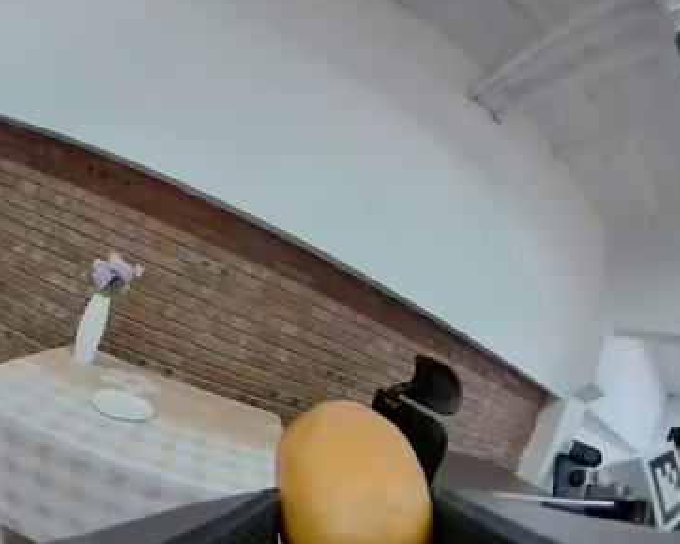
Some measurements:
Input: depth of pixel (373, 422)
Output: About 0.093 m
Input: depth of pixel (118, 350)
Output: About 0.978 m
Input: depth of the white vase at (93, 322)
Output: About 0.712 m
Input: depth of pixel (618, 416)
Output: About 2.124 m
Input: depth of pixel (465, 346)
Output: About 1.590 m
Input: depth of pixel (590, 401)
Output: About 1.798 m
